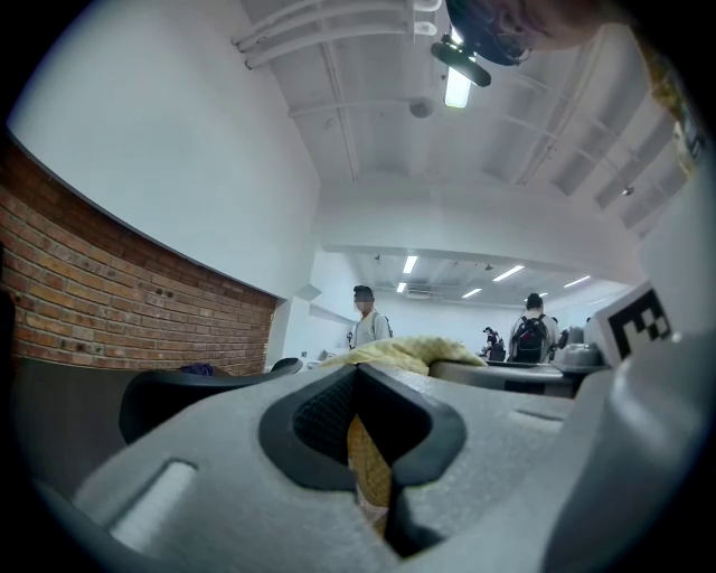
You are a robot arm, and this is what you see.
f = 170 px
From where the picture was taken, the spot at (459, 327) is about 484.3 centimeters away.
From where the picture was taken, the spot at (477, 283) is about 452.2 centimeters away.
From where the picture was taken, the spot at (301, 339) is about 192.1 centimeters away.
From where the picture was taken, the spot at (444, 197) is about 183.5 centimeters away.
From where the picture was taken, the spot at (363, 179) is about 207.1 centimeters away.
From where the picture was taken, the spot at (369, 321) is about 153.5 centimeters away.
